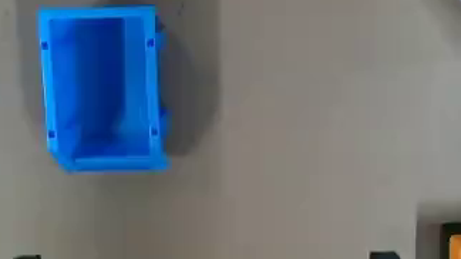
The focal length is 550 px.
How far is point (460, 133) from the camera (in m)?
0.624
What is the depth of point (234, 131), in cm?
62.5
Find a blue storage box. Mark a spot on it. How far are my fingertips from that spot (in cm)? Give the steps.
Where the fingertips would meet: pixel (212, 256), depth ~ 15.6 cm
Blue storage box: pixel (100, 53), depth ~ 61.0 cm
Ahead = object depth - fingertip depth = 61.0 - 15.6 = 45.4 cm
Right of the fingertips ~ -14.9 cm
Down from the fingertips ~ -6.6 cm
Total distance = sqrt(ahead**2 + right**2 + down**2) = sqrt(45.4**2 + (-14.9)**2 + (-6.6)**2) = 48.2 cm
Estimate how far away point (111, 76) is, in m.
0.614
